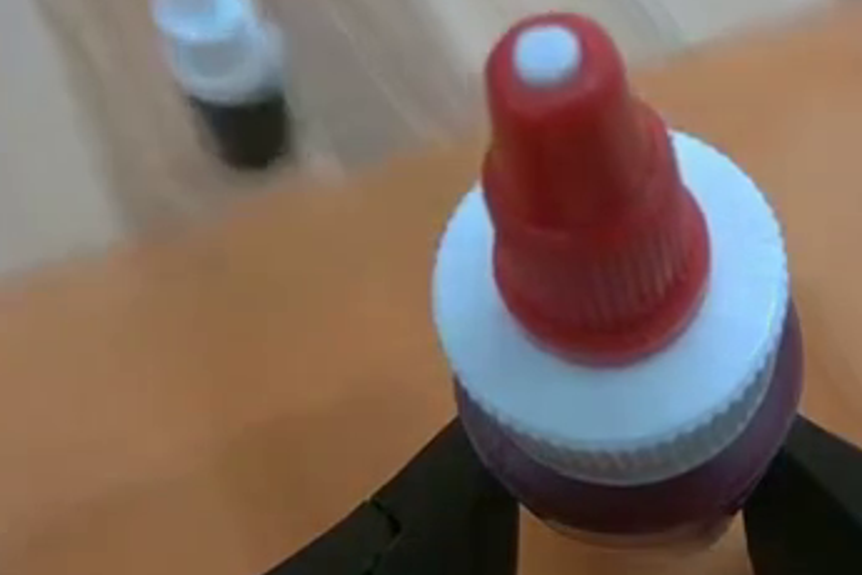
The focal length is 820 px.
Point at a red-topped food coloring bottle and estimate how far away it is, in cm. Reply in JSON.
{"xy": [615, 318], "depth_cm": 6.2}
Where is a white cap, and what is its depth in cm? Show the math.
Location: (223, 43)
Endpoints: (165, 45), (255, 15)
Size in pixels = sqrt((255 - 165)**2 + (45 - 15)**2) = 95 px
Real size ~ 1.6 cm
Distance = focal length * real size / size in pixels = 820 * 1.6 / 95 = 13.8 cm
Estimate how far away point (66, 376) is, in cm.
15.3
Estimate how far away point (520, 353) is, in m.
0.067
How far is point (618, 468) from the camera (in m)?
0.069
